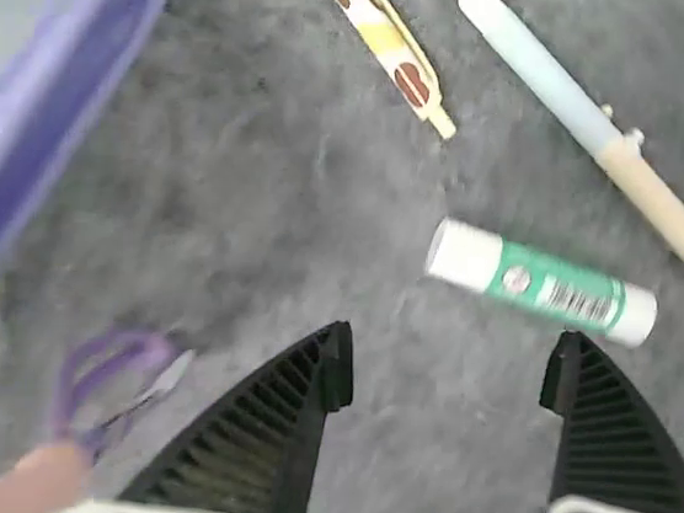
<question>What's the camera's distance to the green-and-white glue stick, in millimeters?</question>
<answer>202</answer>
<question>What's the depth to the yellow pen, in millimeters?</question>
<answer>200</answer>
<question>Quick question, how long is the green-and-white glue stick, in millimeters?</question>
<answer>89</answer>
<question>Please work out how wide the green-and-white glue stick is. [millimeters]</question>
<answer>22</answer>
<question>what's the real distance the yellow pen near column 383, row 43 to the green-and-white glue stick near column 543, row 283
[millimeters]</question>
<answer>104</answer>
